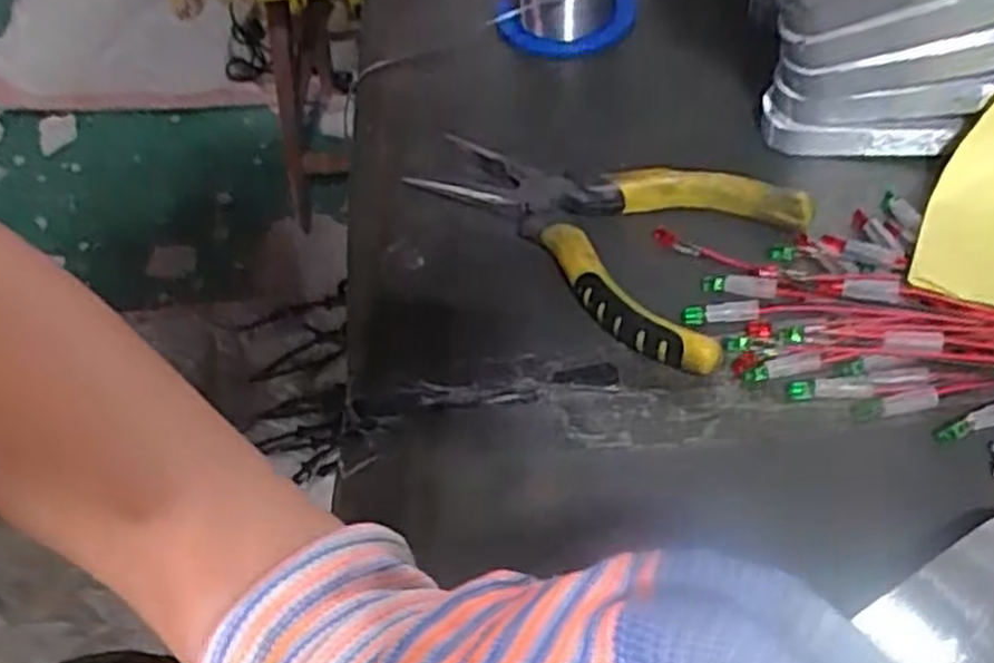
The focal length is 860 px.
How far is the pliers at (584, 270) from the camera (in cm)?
32.6
